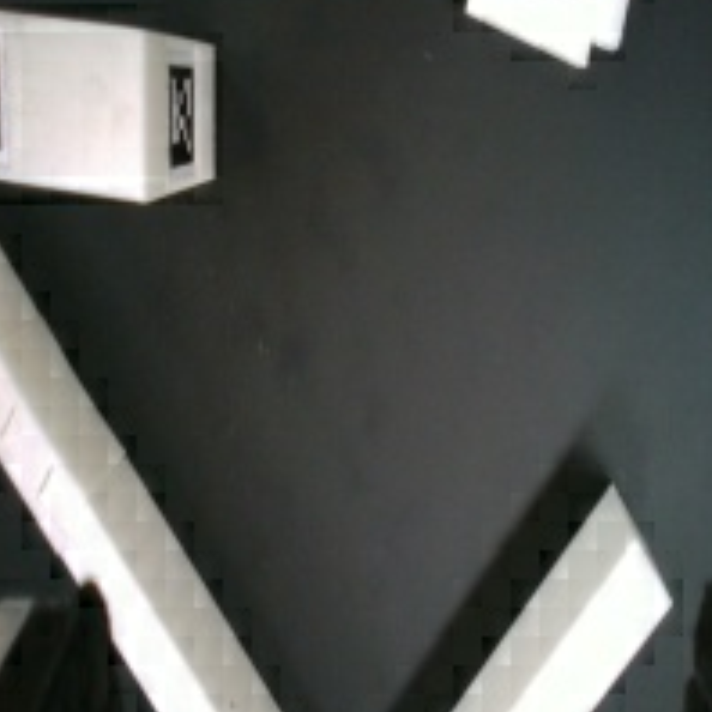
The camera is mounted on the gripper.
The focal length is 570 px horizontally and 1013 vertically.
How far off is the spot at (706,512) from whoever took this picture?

around 0.232 m

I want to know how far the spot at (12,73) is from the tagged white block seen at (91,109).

around 0.028 m

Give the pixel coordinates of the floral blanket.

floral blanket not found

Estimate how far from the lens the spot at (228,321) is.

around 0.250 m

